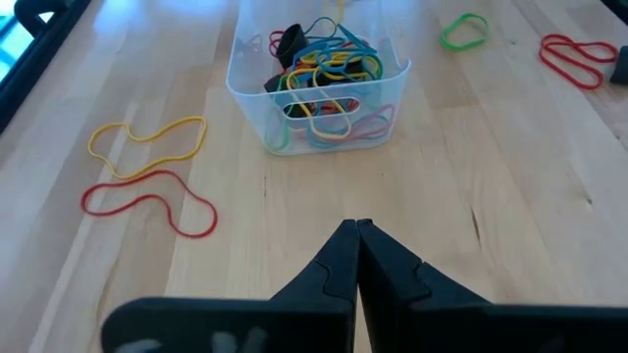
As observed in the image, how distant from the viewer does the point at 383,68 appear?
34.1cm

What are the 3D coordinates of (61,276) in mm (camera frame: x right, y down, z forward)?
(-205, 77, 252)

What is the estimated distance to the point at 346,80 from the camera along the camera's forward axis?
0.31 meters

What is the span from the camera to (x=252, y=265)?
241 mm

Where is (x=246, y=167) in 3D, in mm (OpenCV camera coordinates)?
(-65, -12, 293)

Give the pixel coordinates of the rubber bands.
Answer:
(324,73)

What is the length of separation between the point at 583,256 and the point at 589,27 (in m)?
0.28

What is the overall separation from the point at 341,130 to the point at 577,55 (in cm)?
27.0

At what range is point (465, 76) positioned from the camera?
327mm

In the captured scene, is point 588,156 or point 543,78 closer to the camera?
point 588,156

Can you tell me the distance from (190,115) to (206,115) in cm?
1.9

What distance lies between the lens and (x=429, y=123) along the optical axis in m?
0.30

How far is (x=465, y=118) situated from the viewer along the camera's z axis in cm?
29.7

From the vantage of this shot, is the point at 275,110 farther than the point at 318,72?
No

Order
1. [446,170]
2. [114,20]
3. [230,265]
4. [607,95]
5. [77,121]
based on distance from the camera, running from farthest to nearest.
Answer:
[114,20], [77,121], [607,95], [446,170], [230,265]

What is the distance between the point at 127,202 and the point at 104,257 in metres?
0.05

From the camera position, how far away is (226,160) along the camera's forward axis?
301mm

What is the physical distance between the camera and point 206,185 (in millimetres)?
286
